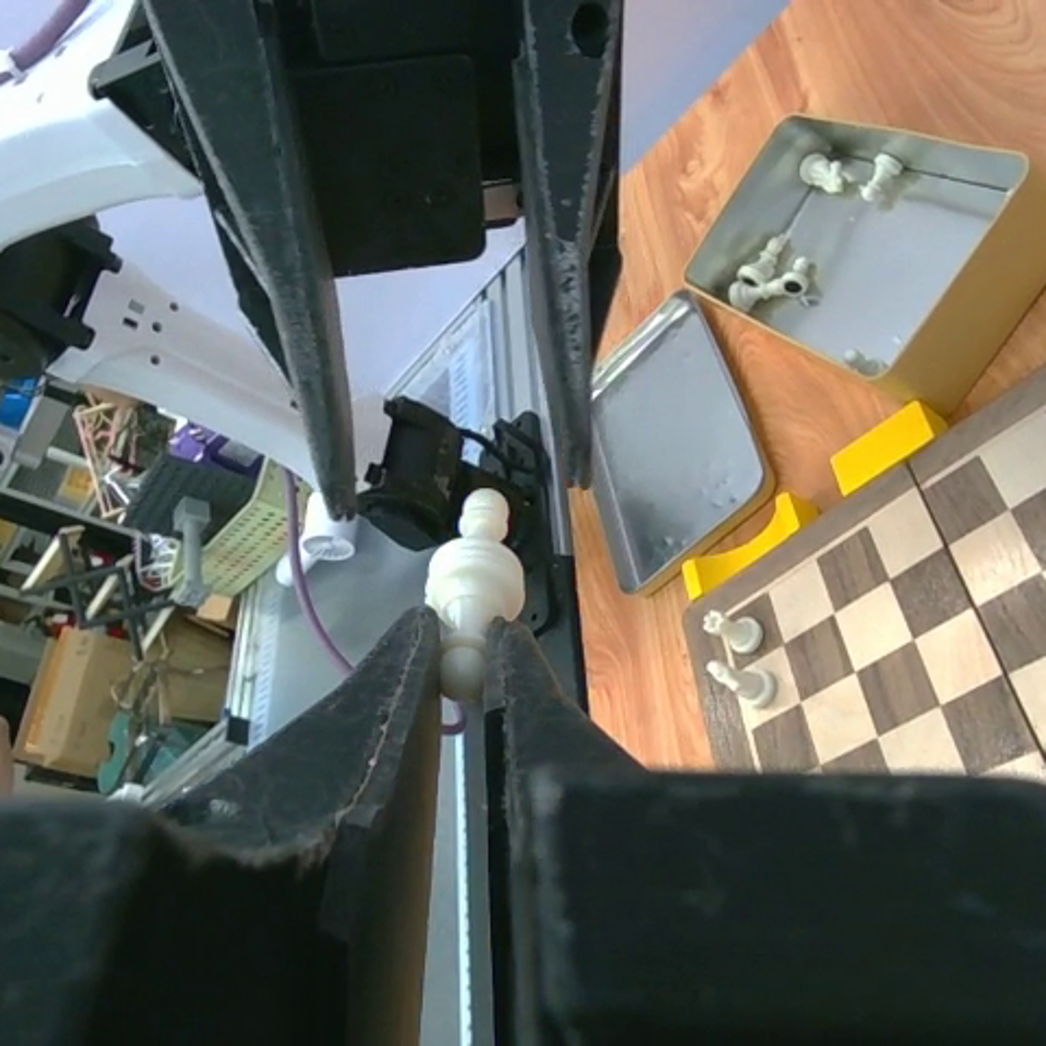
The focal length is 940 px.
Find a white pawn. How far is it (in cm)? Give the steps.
Location: (476, 576)
Edges: (426, 596), (524, 596)
Size in pixels = 524 − 426 = 98 px
Actual size ≈ 1.6 cm
Distance = focal length × actual size ÷ size in pixels = 940 × 1.6 ÷ 98 = 15.3 cm
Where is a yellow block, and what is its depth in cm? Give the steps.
Location: (914, 426)
Edges: (837, 479), (934, 412)
Size in pixels = √((934 − 837)² + (479 − 412)²) = 118 px
Actual size ≈ 5.2 cm
Distance = focal length × actual size ÷ size in pixels = 940 × 5.2 ÷ 118 = 41.4 cm
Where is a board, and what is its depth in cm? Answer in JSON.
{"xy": [996, 641], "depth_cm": 35.8}
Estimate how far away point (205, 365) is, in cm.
52.9
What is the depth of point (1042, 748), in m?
0.332
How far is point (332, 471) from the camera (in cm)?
17.2
